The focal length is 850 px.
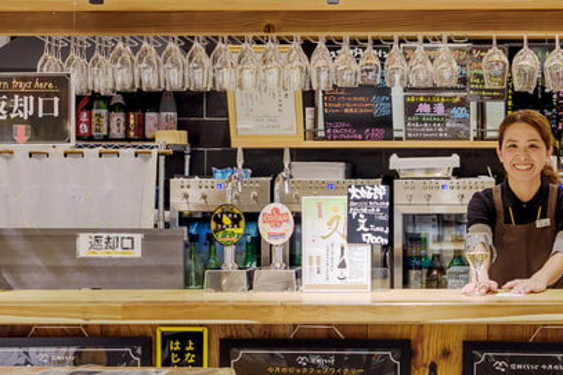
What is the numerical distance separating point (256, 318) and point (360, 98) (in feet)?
10.5

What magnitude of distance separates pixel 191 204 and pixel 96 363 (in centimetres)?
241

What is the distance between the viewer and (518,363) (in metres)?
2.76

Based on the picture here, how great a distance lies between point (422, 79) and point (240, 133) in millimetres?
2589

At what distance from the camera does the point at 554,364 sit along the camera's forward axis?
2747mm

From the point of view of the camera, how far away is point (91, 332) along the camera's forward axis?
290 cm

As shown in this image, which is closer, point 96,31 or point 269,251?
point 96,31

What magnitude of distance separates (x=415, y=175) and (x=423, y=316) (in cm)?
291

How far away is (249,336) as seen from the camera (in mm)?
2857

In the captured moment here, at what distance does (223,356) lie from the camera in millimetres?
2858

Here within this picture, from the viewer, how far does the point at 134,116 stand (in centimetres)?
592

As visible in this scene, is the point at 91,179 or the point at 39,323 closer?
the point at 39,323

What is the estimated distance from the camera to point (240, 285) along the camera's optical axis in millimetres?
3027

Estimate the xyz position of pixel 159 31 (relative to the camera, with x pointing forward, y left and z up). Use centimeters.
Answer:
(361, 51, 66)

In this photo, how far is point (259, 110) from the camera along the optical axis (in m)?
5.77

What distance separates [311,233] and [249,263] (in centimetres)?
237

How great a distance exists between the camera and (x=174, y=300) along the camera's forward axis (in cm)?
279

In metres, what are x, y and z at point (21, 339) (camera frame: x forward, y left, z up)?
(2.88, 0.87, -0.51)

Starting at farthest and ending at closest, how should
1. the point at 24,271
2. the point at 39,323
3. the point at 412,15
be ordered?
the point at 24,271 > the point at 412,15 > the point at 39,323

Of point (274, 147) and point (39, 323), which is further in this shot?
point (274, 147)

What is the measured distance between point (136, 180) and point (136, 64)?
4.24 ft

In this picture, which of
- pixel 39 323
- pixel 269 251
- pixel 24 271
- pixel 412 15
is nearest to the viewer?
pixel 39 323

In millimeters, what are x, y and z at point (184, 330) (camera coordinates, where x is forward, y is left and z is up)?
(2868, 323, -477)
